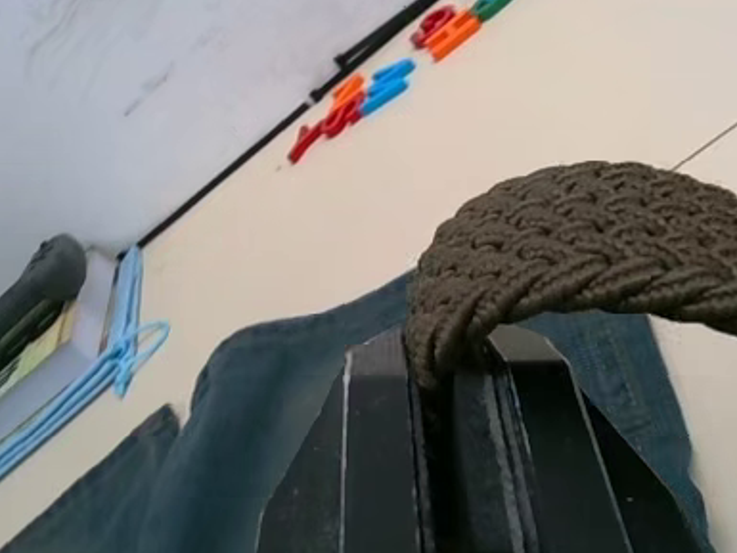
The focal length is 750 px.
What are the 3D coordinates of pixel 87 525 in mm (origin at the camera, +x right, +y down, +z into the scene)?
(-170, 150, 449)

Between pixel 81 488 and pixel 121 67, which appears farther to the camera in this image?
pixel 121 67

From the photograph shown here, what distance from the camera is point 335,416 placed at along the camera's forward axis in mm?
71

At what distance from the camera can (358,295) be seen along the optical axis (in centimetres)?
42.8

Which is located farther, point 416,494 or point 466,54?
point 466,54

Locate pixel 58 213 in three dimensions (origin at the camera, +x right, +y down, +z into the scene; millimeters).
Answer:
(-295, -59, 735)

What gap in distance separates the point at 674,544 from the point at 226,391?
0.385m

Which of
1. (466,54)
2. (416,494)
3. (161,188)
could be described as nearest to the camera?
(416,494)

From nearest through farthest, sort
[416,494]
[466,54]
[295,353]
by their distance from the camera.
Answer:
[416,494]
[295,353]
[466,54]

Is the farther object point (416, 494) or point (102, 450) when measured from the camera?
point (102, 450)

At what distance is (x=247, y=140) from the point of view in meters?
0.722

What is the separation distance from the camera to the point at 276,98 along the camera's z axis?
70.8 centimetres

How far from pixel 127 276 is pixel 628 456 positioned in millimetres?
684

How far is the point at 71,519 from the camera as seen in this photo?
468 millimetres

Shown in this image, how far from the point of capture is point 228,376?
437 mm

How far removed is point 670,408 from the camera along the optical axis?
243 mm

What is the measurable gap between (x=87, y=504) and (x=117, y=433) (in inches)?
2.42

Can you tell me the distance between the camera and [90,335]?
24.70 inches

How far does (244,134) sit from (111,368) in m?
0.258

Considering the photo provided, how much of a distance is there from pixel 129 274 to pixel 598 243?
0.680 m

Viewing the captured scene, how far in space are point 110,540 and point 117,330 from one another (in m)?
0.240

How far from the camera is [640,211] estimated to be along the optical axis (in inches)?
2.89

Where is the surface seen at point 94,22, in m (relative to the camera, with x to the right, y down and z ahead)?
(-0.231, -0.215, 0.663)
